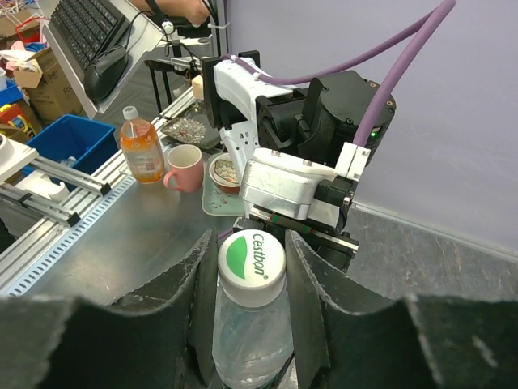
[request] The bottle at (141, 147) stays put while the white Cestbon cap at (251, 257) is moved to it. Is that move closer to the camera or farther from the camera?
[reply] Farther
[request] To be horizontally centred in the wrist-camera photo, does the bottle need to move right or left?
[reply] Right
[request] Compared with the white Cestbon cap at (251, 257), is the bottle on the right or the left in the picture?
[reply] Left
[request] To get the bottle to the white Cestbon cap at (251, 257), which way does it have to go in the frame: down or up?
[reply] Down
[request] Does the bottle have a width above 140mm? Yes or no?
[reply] No
